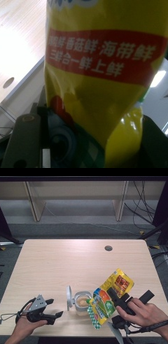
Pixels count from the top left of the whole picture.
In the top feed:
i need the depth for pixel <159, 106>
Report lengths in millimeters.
2994 mm
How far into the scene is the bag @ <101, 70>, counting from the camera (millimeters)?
59 mm
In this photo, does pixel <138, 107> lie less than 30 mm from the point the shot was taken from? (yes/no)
no
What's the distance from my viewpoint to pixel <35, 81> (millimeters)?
2435 mm
